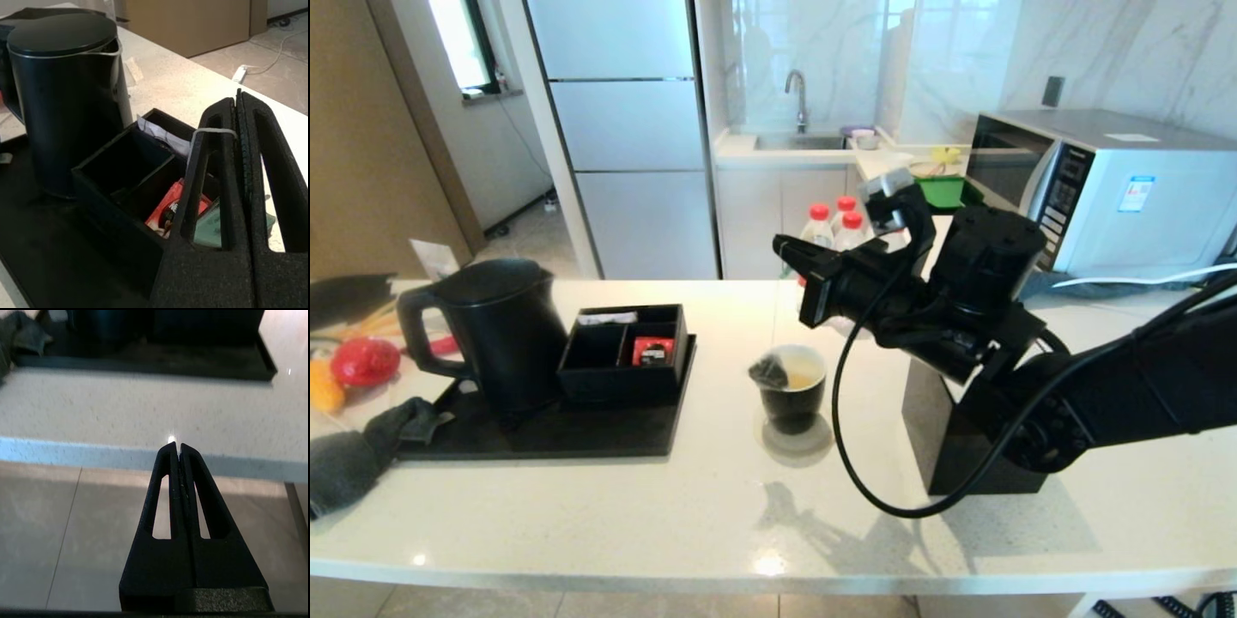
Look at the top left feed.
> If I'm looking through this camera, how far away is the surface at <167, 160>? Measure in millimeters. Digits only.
456
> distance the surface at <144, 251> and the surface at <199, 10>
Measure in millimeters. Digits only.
2652
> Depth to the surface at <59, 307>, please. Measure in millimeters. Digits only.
418
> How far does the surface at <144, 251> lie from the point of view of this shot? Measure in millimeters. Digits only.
413
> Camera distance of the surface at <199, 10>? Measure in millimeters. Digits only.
2838
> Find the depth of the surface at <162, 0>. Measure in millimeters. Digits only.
2702
